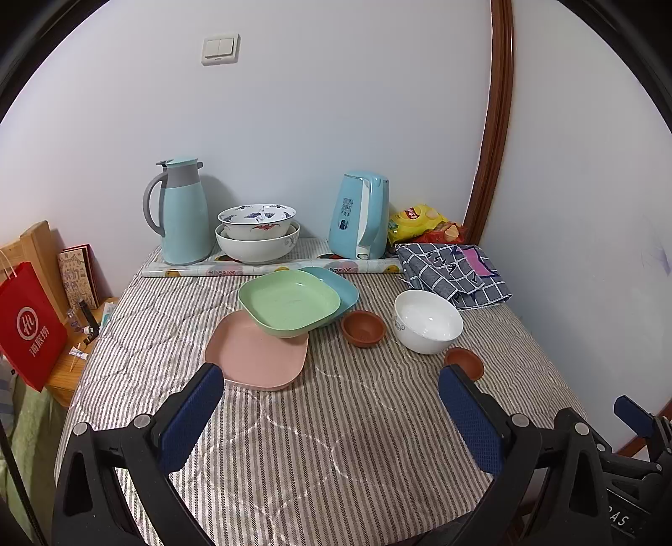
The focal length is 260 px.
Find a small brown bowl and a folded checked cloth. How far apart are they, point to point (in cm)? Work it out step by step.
Small brown bowl: at (363, 328), depth ~ 42.4 cm
Folded checked cloth: at (456, 271), depth ~ 55.9 cm
Offset in the image plane ~ 26.4 cm
Depth offset = 55.9 - 42.4 = 13.5 cm
Straight-line distance = sqrt(offset in the image plane**2 + depth offset**2) = sqrt(26.4**2 + 13.5**2) = 29.7 cm
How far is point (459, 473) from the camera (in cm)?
23.4
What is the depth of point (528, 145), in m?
0.486
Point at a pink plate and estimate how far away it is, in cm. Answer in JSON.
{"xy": [256, 357], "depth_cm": 35.7}
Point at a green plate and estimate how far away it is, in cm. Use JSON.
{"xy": [290, 300], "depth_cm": 42.3}
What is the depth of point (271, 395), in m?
0.313
